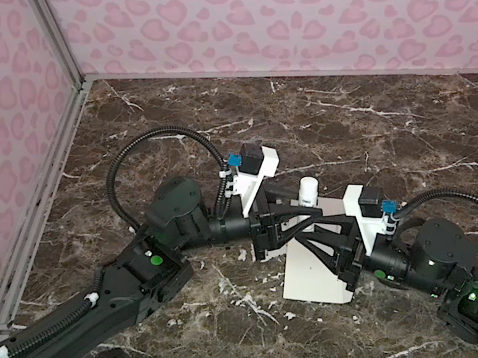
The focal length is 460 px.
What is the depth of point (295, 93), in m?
1.195
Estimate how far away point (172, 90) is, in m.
1.203
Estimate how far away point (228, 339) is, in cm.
81.7
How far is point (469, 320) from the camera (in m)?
0.565
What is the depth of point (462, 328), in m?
0.566
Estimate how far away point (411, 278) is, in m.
0.601
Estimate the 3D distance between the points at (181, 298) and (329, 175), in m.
0.401
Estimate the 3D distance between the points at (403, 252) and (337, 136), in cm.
51.3
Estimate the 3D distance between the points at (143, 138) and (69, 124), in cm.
72.5
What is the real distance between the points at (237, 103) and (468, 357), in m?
0.728
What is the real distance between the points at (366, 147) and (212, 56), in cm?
47.0
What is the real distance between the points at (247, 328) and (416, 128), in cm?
60.3
